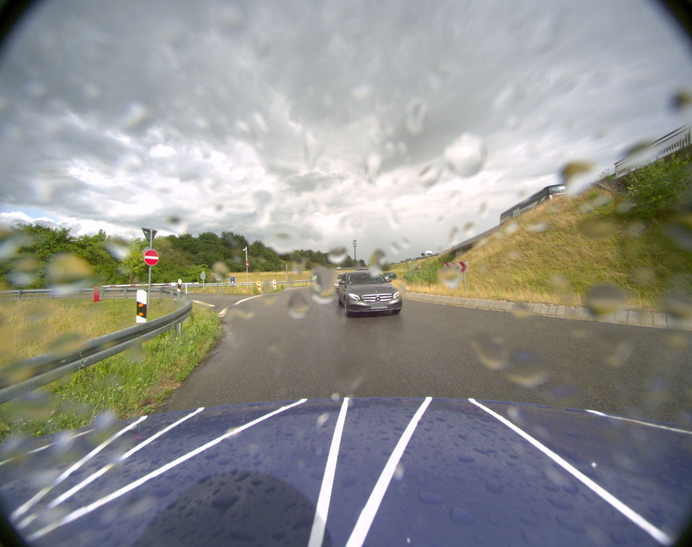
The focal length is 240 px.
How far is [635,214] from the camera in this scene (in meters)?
10.7

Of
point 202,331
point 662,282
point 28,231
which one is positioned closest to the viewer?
point 202,331

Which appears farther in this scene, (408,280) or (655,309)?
(408,280)

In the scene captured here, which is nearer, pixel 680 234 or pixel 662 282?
pixel 662 282

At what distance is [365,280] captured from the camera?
9.65 metres

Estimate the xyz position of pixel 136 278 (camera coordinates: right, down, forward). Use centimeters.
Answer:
(-2853, 36, 3285)

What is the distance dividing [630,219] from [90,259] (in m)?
54.2

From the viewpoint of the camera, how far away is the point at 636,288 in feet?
27.0

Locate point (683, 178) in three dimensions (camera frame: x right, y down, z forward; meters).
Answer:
(15.60, -4.53, 11.27)

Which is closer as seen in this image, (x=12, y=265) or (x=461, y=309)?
(x=461, y=309)

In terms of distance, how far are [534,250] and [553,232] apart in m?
1.85

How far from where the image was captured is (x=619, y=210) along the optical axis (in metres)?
11.9

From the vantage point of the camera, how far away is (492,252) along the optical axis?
614 inches

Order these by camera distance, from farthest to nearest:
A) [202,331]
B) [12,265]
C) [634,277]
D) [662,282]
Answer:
1. [12,265]
2. [634,277]
3. [662,282]
4. [202,331]

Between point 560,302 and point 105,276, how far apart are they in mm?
46358

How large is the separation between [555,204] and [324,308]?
17.2 m

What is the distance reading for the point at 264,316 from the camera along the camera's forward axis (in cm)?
930

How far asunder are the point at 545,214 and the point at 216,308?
20.7m

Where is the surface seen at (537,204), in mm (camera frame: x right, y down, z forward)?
(22452, -8492, 28773)

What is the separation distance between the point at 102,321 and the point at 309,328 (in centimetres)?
871

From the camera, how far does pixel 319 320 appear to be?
26.5 feet

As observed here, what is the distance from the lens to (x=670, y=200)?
33.4 feet

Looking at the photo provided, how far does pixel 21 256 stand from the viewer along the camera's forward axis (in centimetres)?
2911
